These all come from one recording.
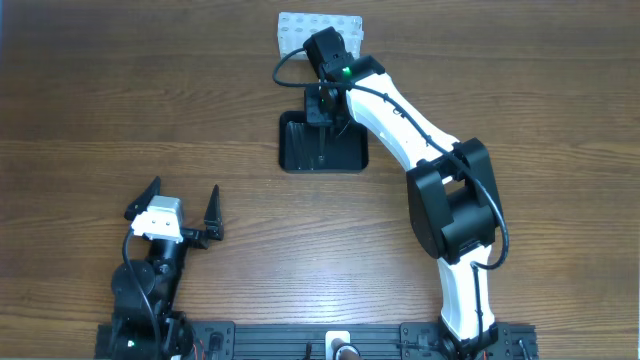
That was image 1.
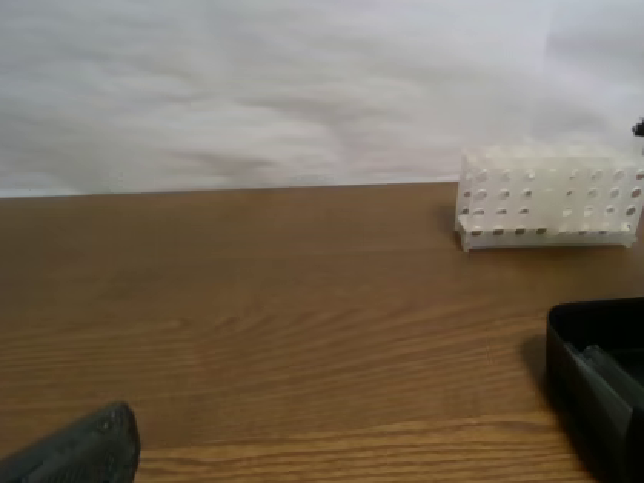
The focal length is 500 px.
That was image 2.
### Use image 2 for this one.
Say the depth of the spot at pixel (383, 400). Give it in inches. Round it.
Approx. 13 inches

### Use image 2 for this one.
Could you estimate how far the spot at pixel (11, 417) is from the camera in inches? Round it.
Approx. 13 inches

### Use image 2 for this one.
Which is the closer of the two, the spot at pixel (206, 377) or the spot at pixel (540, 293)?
The spot at pixel (206, 377)

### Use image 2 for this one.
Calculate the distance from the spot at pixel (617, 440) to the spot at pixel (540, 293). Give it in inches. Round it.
Approx. 7 inches

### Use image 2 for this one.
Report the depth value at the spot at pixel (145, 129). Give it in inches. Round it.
Approx. 24 inches

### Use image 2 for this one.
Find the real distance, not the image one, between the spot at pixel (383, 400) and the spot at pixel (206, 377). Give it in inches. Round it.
Approx. 5 inches

